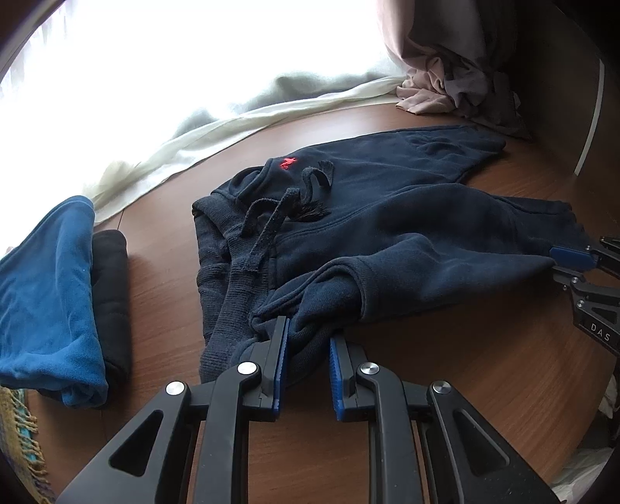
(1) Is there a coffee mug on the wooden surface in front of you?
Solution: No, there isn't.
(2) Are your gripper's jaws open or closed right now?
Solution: Your gripper's jaws are open, with a gap between them.
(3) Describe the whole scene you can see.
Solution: A pair of dark navy pants with a drawstring lies on a brown wooden surface, with a gripper's two jaws reaching in at the waistband end and part of another gripper at the right. Folded blue and dark fabric sits on the left. Bright light comes through a sheer white curtain at the back, beside a darker bunched curtain.
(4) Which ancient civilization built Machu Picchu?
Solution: The Inca
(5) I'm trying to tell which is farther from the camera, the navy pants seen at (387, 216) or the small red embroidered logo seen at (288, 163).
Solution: small red embroidered logo
